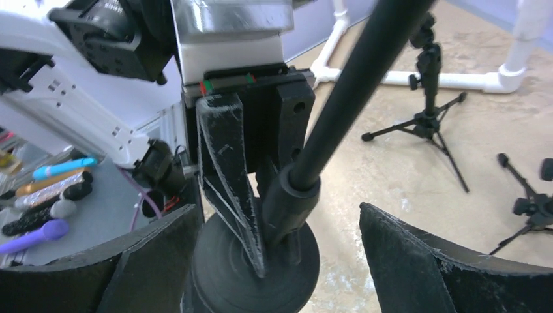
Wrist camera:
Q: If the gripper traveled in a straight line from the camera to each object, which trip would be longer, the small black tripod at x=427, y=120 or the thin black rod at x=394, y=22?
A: the small black tripod
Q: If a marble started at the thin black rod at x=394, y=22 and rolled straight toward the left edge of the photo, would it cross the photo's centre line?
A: yes
